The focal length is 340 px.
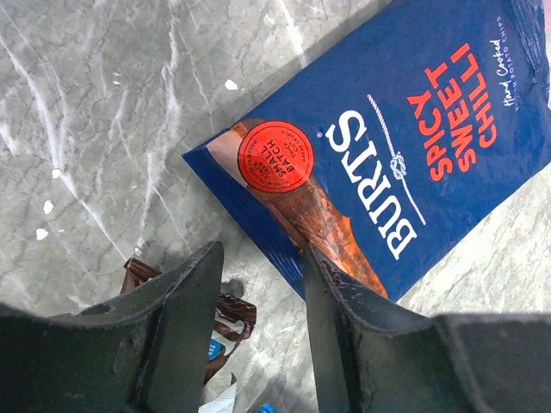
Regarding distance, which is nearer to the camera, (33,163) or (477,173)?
(33,163)

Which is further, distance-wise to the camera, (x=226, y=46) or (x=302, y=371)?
(x=302, y=371)

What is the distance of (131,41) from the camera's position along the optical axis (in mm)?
121

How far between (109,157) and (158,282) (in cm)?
6.0

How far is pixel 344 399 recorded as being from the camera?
0.208ft

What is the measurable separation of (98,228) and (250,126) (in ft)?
0.237

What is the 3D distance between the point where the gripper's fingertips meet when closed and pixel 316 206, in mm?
26

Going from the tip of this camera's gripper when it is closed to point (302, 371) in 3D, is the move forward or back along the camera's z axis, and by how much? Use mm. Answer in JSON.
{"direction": "forward", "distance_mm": 39}

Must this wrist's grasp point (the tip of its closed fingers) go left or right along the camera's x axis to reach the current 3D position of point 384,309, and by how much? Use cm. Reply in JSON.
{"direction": "right", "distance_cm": 2.3}

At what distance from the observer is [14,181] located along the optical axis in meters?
0.119

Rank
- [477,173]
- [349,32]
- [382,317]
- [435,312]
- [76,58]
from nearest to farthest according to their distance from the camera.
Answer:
[382,317], [76,58], [349,32], [477,173], [435,312]

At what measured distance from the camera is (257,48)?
0.450ft

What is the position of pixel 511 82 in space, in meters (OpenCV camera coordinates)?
(0.121, -0.065, 0.170)

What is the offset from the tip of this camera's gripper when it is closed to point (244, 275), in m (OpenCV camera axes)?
(-0.015, 0.013, 0.012)

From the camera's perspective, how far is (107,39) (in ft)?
0.389

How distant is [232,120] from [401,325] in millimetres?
106

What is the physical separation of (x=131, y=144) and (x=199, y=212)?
1.50 inches

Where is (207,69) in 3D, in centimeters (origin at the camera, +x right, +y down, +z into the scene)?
(-2.7, -5.5, 13.2)

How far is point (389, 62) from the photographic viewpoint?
14.2cm

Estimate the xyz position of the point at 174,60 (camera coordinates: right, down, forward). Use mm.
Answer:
(-38, -56, 128)

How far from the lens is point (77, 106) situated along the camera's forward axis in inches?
4.74

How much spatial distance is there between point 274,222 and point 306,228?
0.014 meters

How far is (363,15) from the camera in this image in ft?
0.491

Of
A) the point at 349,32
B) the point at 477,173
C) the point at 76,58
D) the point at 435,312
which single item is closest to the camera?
the point at 76,58

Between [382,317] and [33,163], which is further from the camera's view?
[33,163]

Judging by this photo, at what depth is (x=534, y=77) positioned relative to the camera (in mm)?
176

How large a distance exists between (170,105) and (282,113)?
4.4cm
